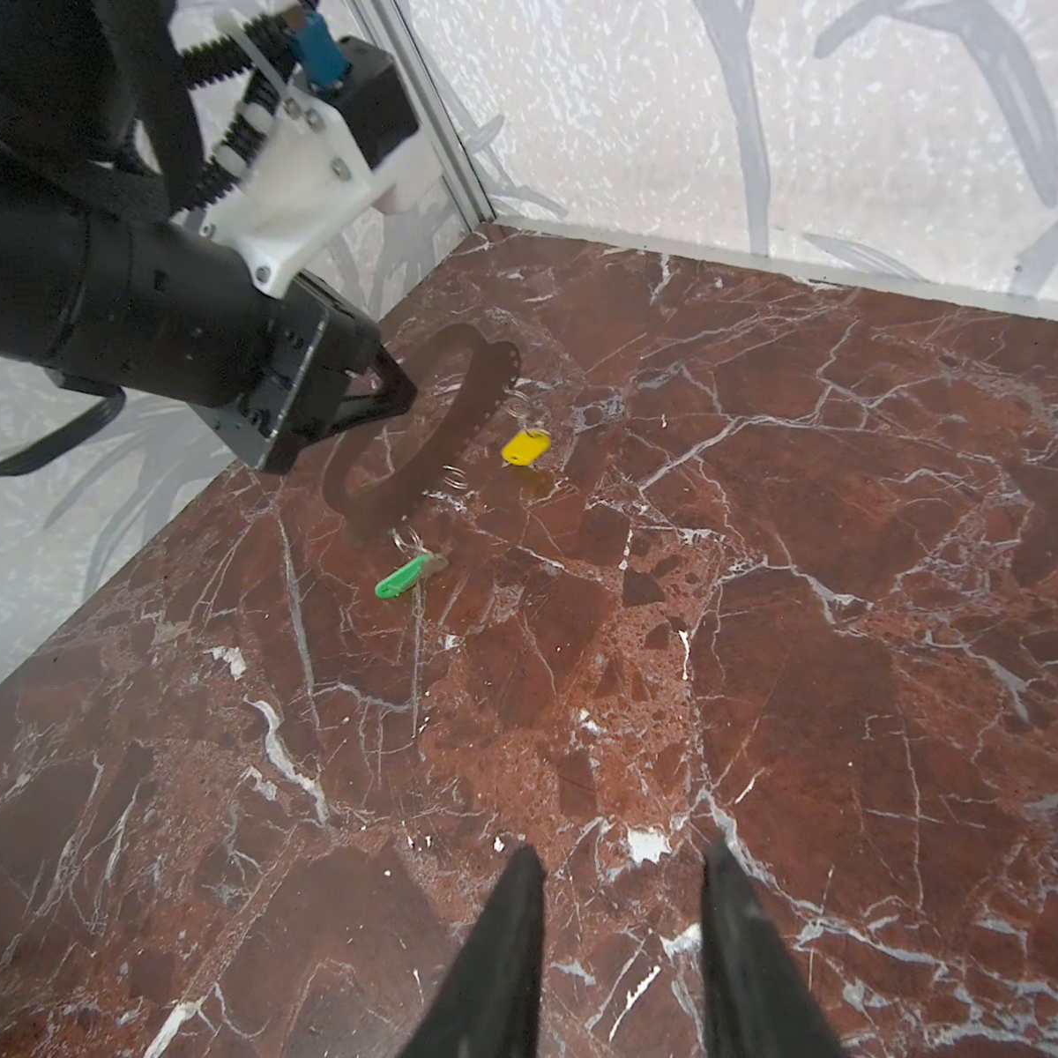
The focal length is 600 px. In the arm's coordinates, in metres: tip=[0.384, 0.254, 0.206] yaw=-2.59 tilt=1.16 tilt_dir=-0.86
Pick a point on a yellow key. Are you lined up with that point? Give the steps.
Yellow key: pixel (532, 443)
Where the gripper would land, going straight down: (766, 968)
Gap right in the picture ≈ -0.125 m
Gap up in the picture ≈ 0.315 m
Picture right, in the arm's axes = (cos(yaw), sin(yaw)) = (cos(-2.59), sin(-2.59)) = (-0.852, -0.524)
Picture up, in the arm's axes = (-sin(yaw), cos(yaw)) = (0.524, -0.852)
Move = gap right * picture right + gap up * picture up = -0.125 * (-0.852, -0.524) + 0.315 * (0.524, -0.852) = (0.272, -0.203) m
New position = tip + move = (0.384, 0.254) + (0.272, -0.203) = (0.656, 0.051) m
Distance to move = sqrt(0.272^2 + (-0.203)^2) = 0.339 m
Lined up (within 0.02 m)? 0.339 >= 0.02, so no
